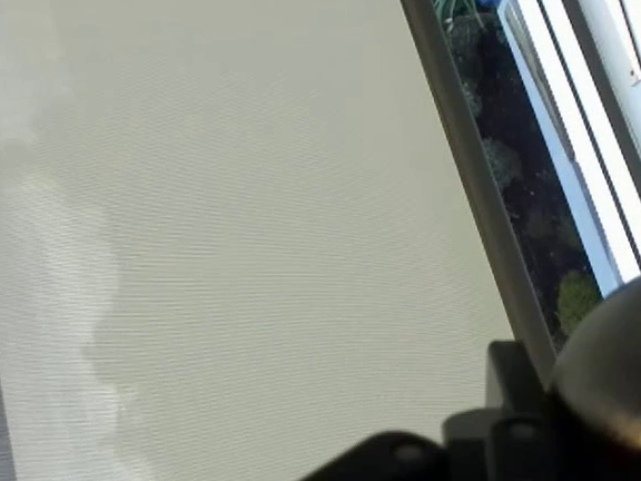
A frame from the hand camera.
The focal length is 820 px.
The depth of the surface at (390,344) is 35.5 inches.
Of the surface at (546,23) and the surface at (385,321), the one with the larger depth is the surface at (546,23).
The distance between the camera and the surface at (365,384) comes out to 34.8 inches.
